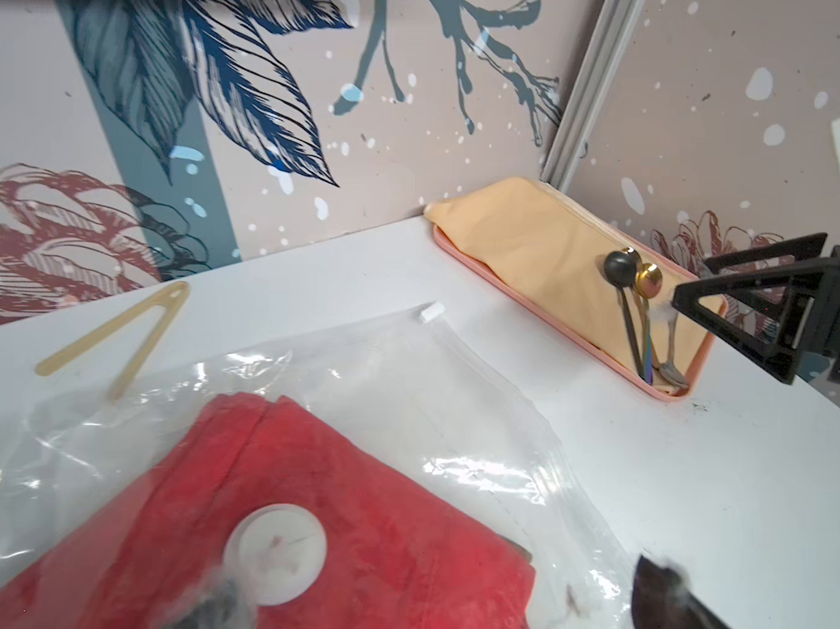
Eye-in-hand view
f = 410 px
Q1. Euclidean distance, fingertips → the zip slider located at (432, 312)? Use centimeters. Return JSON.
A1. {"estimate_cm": 38.4}

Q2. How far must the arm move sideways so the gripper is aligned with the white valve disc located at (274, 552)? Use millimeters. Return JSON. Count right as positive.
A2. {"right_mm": -93}

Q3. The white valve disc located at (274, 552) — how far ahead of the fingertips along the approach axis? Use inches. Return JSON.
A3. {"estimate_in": 3.8}

